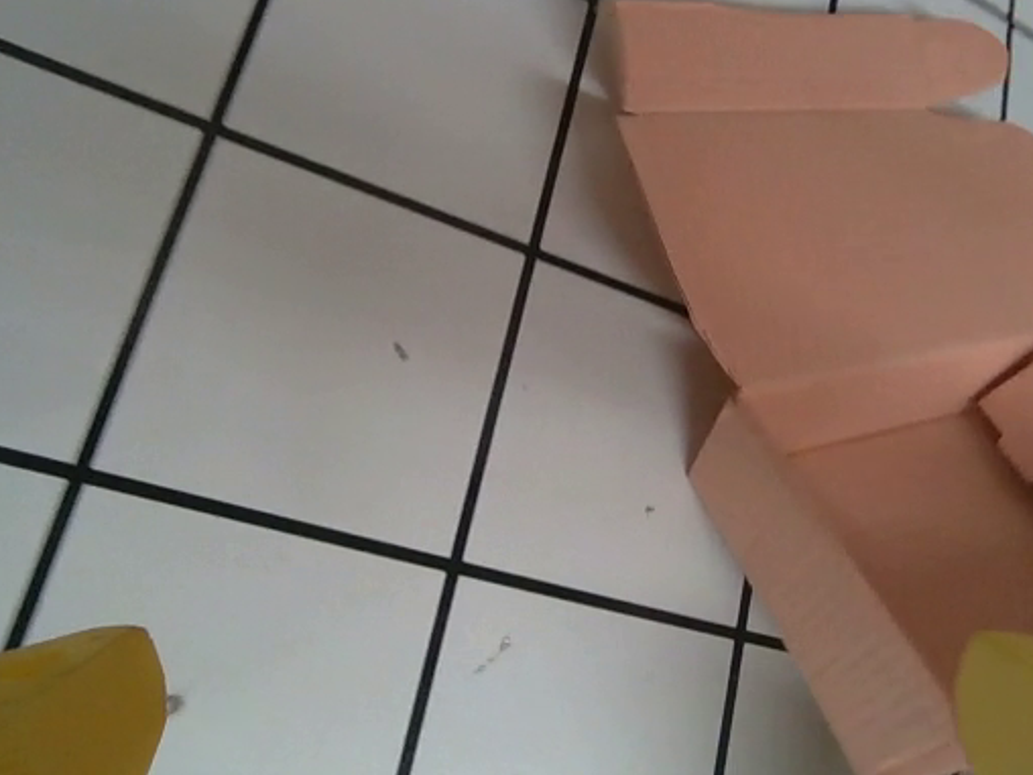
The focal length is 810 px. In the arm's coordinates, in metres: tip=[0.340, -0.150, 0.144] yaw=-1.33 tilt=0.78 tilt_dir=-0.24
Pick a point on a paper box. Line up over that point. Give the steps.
Paper box: pixel (924, 474)
Going straight down, the gripper lands at: (343, 600)
Offset right in the picture ≈ 0.209 m
Offset up in the picture ≈ 0.040 m
Picture right, in the arm's axes = (cos(yaw), sin(yaw)) = (cos(-1.33), sin(-1.33)) = (0.238, -0.971)
Picture up, in the arm's axes = (-sin(yaw), cos(yaw)) = (0.971, 0.238)
Move = offset right · picture right + offset up · picture up = 0.209 · (0.238, -0.971) + 0.040 · (0.971, 0.238) = (0.089, -0.193) m
Goal = tip + move = (0.340, -0.150) + (0.089, -0.193) = (0.429, -0.343) m
Length of the move = √(0.089² + (-0.193)²) = 0.213 m
Lined up to begin with (within 0.02 m)? 0.213 ≥ 0.02, so no
